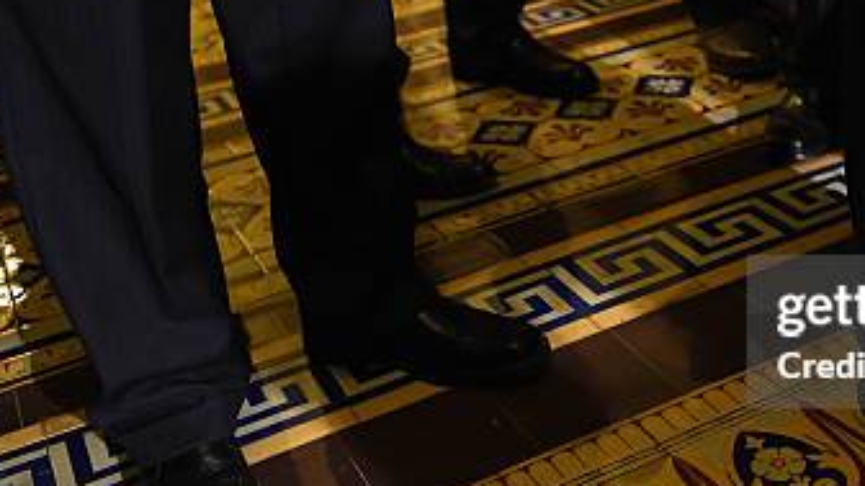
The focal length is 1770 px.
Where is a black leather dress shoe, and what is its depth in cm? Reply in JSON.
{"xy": [449, 348], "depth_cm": 200.8}
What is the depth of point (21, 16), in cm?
165.3
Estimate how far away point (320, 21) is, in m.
1.810
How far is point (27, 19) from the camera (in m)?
1.652
